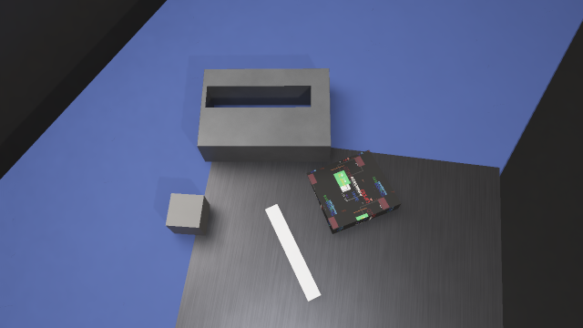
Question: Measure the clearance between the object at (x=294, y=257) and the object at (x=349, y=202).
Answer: about 4.8 cm

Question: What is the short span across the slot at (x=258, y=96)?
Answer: about 3.3 cm

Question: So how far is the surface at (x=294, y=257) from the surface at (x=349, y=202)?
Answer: about 10.0 cm

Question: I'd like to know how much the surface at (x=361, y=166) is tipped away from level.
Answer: about 14°

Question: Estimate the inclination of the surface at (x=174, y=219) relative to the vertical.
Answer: about 90°

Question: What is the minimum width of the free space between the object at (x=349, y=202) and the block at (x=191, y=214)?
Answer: about 13.8 cm

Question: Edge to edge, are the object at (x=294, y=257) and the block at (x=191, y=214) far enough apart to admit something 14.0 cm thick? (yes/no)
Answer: no

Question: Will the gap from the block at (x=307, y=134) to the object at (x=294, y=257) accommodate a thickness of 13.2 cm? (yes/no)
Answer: no

